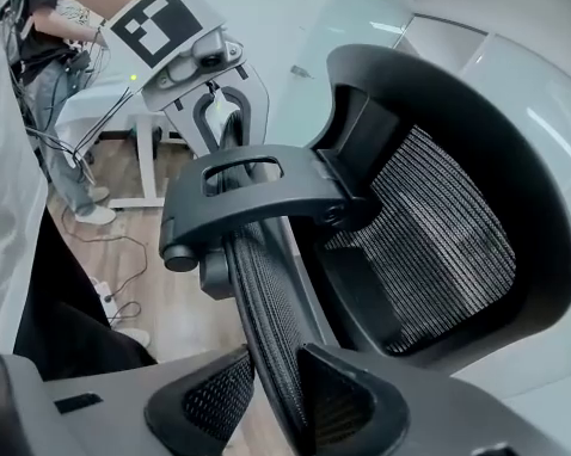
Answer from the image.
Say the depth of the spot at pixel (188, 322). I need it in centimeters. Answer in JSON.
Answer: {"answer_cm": 67.8}
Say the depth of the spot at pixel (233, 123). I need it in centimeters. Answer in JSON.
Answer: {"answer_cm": 18.1}
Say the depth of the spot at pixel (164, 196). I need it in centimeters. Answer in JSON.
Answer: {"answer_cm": 107.2}
